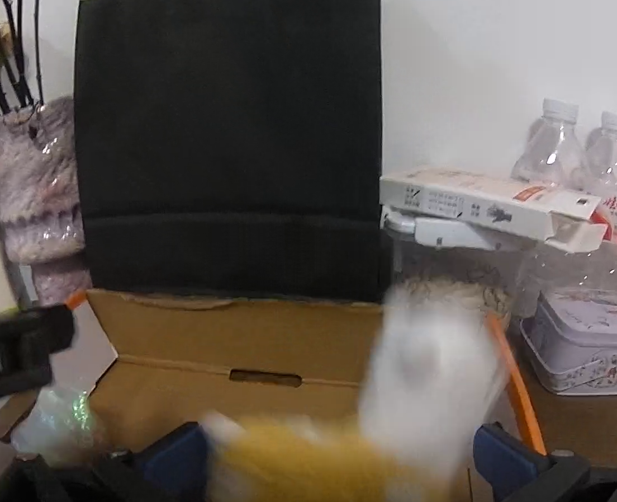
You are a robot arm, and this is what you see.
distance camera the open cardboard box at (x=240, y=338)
Approximately 30.7 cm.

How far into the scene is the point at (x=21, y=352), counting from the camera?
Estimated at 10.1 cm.

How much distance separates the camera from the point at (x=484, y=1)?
Close to 30.6 cm.

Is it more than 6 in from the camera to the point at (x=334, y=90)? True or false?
true

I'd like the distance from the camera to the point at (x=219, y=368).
32.1 cm from the camera.

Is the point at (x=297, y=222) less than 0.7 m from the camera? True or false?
true

